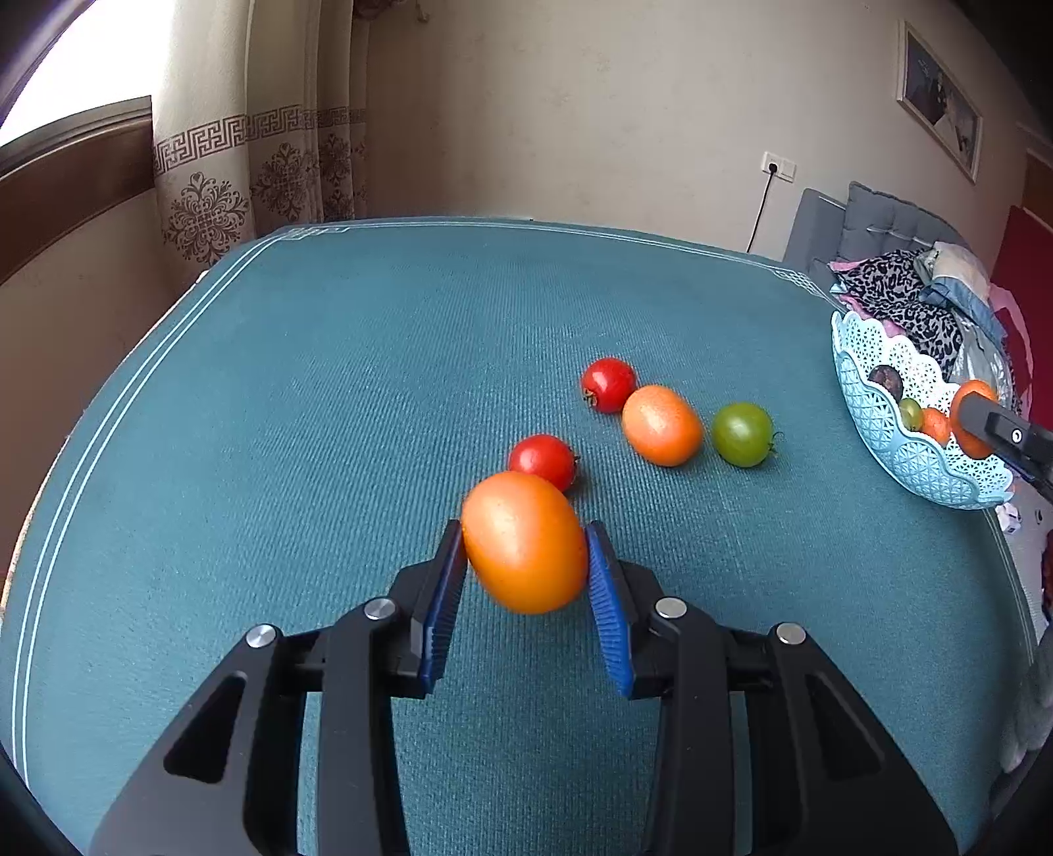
Measured from the camera, the teal tabletop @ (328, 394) is 20 cm away.
The width across the orange tomato works out to 3 cm.
The distance of the orange tomato @ (524, 540) from the teal tabletop is about 15 cm.
